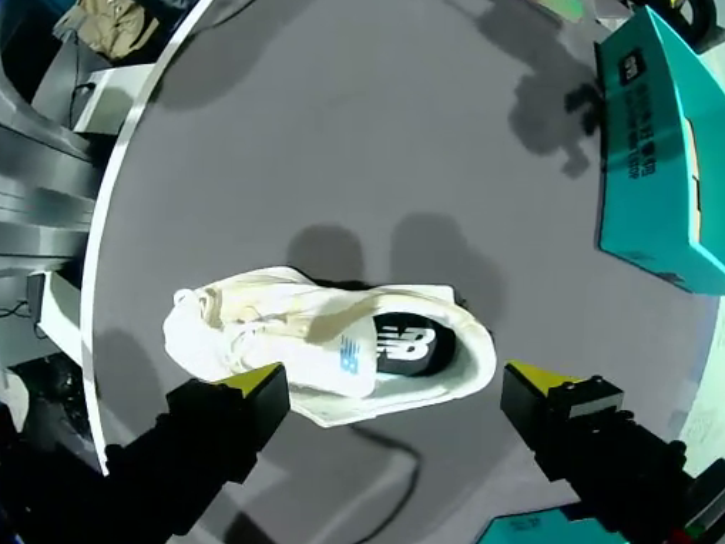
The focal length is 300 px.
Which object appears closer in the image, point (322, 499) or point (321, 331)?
point (321, 331)

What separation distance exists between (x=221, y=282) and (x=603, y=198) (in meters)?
0.44

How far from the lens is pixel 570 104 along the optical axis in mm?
281

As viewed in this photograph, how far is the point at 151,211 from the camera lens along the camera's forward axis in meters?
0.29

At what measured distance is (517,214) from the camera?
28.5 cm

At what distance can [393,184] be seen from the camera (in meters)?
0.28

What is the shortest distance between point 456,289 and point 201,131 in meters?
0.33

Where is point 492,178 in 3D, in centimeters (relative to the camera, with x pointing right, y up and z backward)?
(13.4, 9.8, -28.4)

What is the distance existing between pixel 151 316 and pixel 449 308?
1.062 ft

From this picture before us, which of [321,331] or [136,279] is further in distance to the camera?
[136,279]

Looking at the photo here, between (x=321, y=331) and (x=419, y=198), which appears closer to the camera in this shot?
(x=321, y=331)

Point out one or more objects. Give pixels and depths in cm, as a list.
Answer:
- tongue (342, 358): 19.7 cm

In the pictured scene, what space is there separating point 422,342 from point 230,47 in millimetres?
416

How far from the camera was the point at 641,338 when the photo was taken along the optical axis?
0.940 ft

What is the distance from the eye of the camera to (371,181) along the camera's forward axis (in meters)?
0.29

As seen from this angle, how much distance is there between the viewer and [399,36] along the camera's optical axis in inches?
11.08

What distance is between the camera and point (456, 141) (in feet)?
0.93

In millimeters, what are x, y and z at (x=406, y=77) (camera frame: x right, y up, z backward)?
(44, 215, -283)
